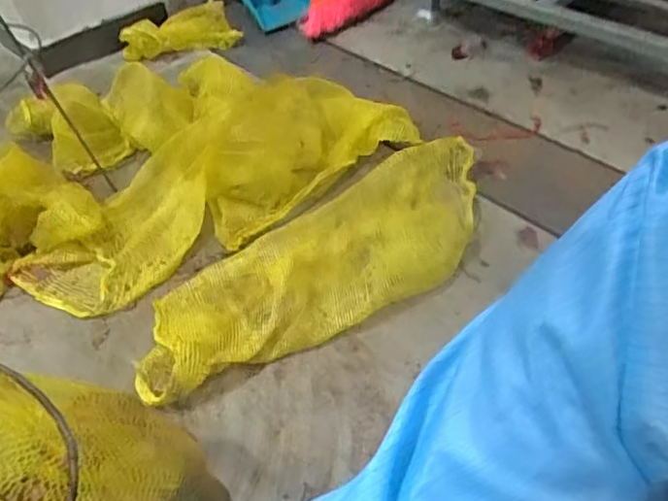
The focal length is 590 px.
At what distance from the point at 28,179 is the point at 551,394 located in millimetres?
1336

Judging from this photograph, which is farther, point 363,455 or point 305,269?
point 305,269

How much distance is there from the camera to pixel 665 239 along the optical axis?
0.216 m

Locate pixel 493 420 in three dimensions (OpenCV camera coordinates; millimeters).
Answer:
(72, 77, 265)

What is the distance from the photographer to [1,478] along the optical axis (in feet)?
1.407

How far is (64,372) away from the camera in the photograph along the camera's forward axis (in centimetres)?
114.0

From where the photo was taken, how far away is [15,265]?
4.274 feet

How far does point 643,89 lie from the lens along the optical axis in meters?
1.863

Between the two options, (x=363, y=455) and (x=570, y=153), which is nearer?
(x=363, y=455)

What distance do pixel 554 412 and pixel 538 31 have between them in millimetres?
2291

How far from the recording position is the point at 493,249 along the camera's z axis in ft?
4.323

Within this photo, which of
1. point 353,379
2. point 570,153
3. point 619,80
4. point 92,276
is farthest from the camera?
point 619,80

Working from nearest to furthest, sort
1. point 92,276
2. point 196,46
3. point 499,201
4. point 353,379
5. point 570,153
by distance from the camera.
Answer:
point 353,379, point 92,276, point 499,201, point 570,153, point 196,46

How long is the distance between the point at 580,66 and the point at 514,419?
2.295m

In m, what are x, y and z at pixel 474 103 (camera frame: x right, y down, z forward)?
(0.459, -0.481, 1.925)

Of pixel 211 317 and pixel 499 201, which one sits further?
pixel 499 201

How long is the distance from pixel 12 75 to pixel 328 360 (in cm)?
148.9

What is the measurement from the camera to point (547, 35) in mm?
2244

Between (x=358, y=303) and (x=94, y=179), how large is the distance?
0.782 metres

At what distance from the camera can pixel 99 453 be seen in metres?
0.590

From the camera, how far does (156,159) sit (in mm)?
1398

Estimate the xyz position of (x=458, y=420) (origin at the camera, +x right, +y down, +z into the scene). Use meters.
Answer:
(0.059, 0.081, 0.278)

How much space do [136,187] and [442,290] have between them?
0.760 meters
